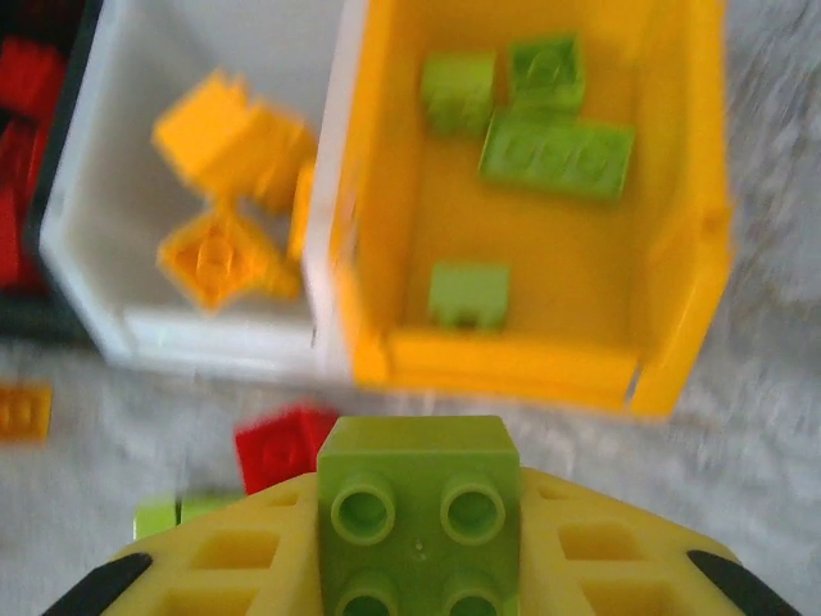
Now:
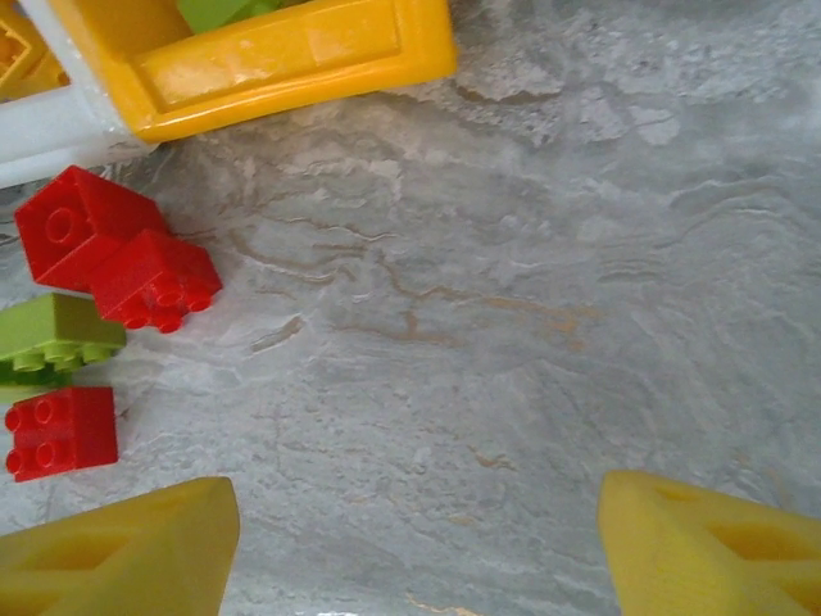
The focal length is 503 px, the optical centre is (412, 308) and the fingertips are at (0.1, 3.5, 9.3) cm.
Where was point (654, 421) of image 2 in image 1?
out of view
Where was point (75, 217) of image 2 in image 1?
[293, 446]
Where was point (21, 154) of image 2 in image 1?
[231, 352]
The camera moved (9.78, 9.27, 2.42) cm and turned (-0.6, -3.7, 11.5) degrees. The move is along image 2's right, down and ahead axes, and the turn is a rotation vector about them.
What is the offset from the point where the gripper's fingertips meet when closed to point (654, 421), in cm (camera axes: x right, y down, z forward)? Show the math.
In image 1: out of view, so can't triangulate
Depth by eye ≈ 14.7 cm
Right of the camera = (x - centre x) × depth / focal length = (654 - 412) × 14.7 / 503 = 7.1 cm
Down from the camera = (y - centre y) × depth / focal length = (421 - 308) × 14.7 / 503 = 3.3 cm
Offset = (right, down, depth) - fingertips = (7.1, 3.3, 14.7) - (0.1, 3.5, 9.3) = (7.0, -0.2, 5.4) cm
Between the fingers? no
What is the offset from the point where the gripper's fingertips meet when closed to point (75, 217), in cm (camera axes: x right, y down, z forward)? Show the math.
In image 1: (293, 446)
Lens distortion: small
With the camera's turn undone = (293, 446) rotated by (0.6, 3.7, -11.5) degrees = (356, 456)
Shift in x = 356 - 75 = 281 px
Pixels from centre = 356 - 412 = -56 px
Depth = (focal length × move right - pixels from centre × move ahead) / shift = (503 × 9.78 - (-56) × 2.42) / 281 = (4919.34 - (-135.52)) / 281 = 5054.86 / 281 = 18.0 cm
Right of the camera = (x - centre x) × depth / focal length = (75 - 412) × 18.0 / 503 = -12.1 cm
Down from the camera = (y - centre y) × depth / focal length = (217 - 308) × 18.0 / 503 = -3.3 cm
Offset = (right, down, depth) - fingertips = (-12.1, -3.3, 18.0) - (0.1, 3.5, 9.3) = (-12.2, -6.8, 8.7) cm
Between the fingers? no
